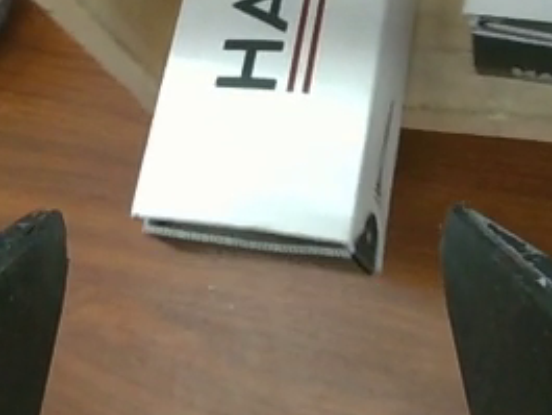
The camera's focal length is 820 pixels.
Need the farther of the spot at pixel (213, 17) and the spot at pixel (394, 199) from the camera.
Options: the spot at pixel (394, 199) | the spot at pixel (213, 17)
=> the spot at pixel (394, 199)
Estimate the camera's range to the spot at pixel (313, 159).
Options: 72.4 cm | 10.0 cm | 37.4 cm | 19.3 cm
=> 19.3 cm
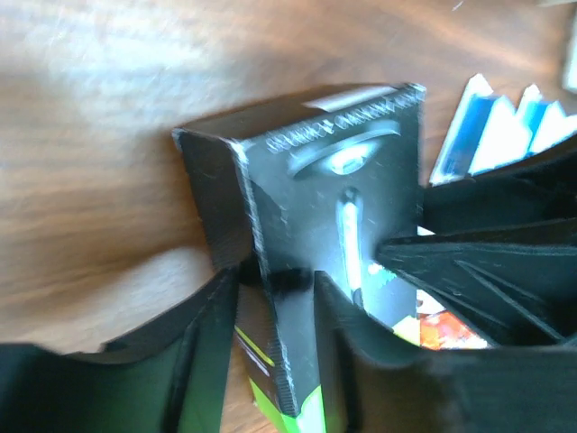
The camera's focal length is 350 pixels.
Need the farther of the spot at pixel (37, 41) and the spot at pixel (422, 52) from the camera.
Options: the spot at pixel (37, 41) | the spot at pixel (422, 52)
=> the spot at pixel (422, 52)
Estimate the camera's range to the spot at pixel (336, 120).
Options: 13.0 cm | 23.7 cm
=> 13.0 cm
